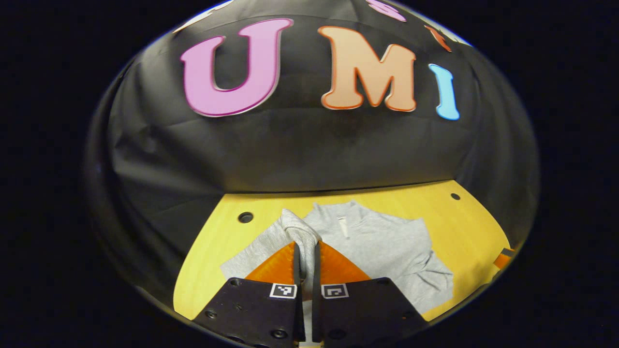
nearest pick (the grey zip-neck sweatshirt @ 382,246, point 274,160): grey zip-neck sweatshirt @ 382,246
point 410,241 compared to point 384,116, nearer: point 410,241
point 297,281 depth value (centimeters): 7.3
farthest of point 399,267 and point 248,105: point 248,105
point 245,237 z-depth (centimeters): 37.2
